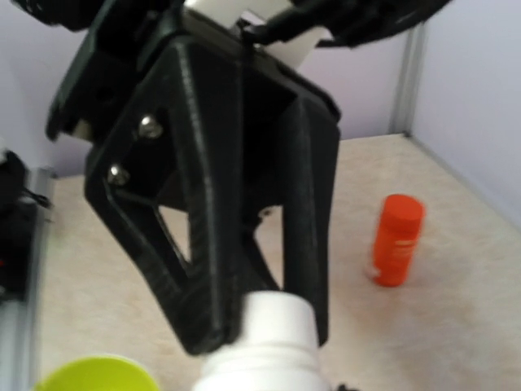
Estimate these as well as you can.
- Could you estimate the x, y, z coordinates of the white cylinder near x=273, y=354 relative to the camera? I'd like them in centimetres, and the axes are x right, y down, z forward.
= (0.4, 3.3, 8.4)
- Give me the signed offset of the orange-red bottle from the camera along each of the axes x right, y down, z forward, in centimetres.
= (16.4, 1.8, 45.1)
